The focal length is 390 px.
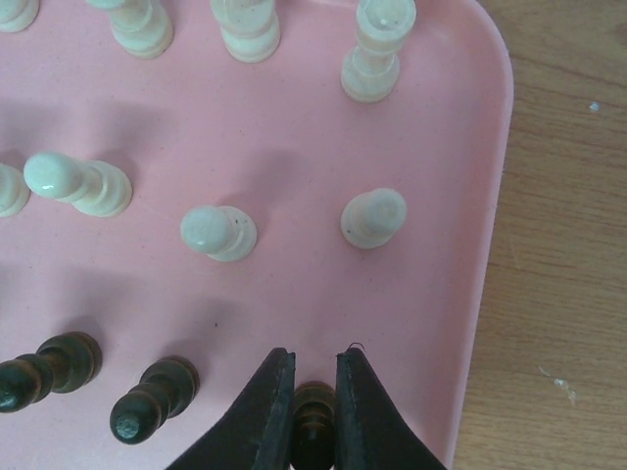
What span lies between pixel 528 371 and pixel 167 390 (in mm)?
102

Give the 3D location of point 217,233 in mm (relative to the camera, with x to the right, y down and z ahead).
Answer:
(-22, 0, 86)

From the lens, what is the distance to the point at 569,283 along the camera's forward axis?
11.4 cm

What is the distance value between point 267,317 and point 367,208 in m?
0.046

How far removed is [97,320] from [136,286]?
0.59 inches

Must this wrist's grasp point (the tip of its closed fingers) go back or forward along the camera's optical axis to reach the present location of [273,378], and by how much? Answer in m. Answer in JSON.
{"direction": "back", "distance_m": 0.022}

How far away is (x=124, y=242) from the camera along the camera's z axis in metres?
0.112

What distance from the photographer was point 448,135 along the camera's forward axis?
114 millimetres

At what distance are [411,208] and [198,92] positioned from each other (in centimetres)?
7.2

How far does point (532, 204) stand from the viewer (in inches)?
4.55

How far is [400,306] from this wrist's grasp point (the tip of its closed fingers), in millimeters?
31

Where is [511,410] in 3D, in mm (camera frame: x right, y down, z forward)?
(58, 52, 112)

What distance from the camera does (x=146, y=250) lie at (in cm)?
11.2

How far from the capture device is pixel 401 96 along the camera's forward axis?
0.376 ft

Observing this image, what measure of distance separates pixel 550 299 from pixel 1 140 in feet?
0.562

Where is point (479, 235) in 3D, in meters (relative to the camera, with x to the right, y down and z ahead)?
(0.044, 0.000, 0.102)

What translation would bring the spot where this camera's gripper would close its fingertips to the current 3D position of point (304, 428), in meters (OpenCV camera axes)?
(-0.003, 0.009, -0.011)

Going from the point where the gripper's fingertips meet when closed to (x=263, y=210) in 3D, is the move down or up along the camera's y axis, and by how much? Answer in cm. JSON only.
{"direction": "up", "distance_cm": 4.1}

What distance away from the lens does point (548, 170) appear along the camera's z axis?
0.381 ft

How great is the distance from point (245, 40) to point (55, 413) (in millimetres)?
119

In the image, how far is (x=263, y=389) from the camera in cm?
6.9

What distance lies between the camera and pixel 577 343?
0.371 ft
